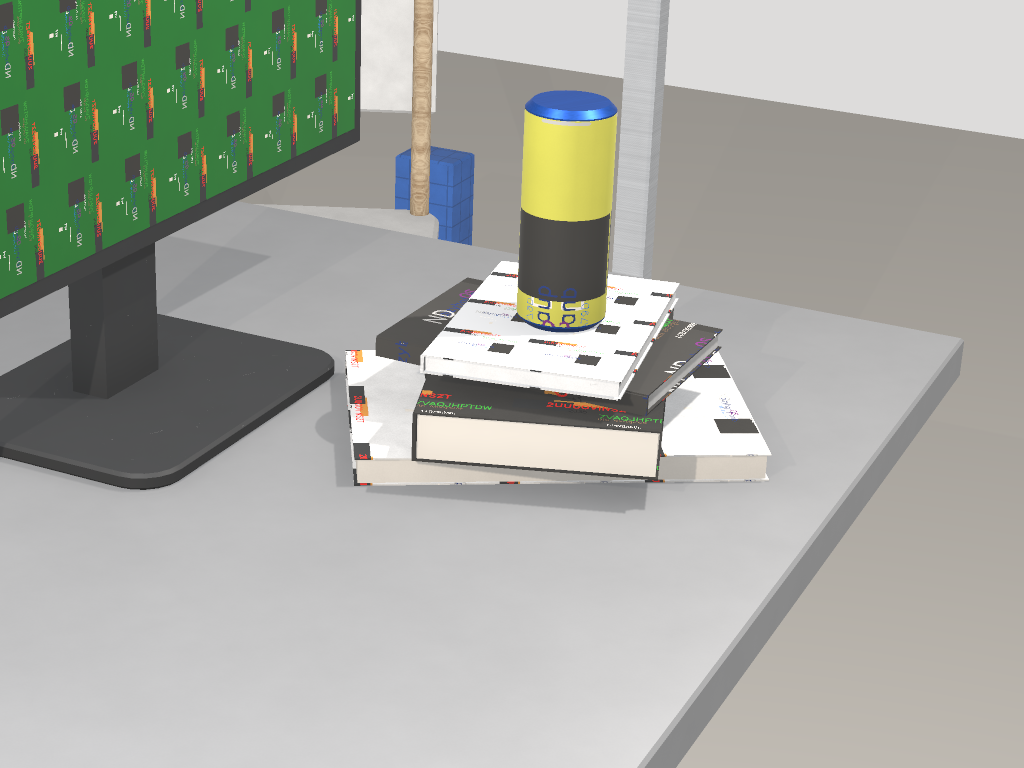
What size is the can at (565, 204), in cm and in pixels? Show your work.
Actual size: about 14.0 cm
Endpoints: (558, 332), (572, 90)
Size in the image = sqrt((572 - 558)^2 + (332 - 90)^2) = 242 px
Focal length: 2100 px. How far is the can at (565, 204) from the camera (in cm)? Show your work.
Distance = focal length * actual size / size in the image = 2100 * 14.0 / 242 = 121.5 cm
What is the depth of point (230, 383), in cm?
129.9
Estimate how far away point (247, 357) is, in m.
1.339
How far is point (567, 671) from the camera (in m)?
1.014
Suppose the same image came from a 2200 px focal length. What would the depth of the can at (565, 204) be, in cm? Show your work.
Distance = focal length * actual size / size in the image = 2200 * 14.0 / 242 = 127.3 cm
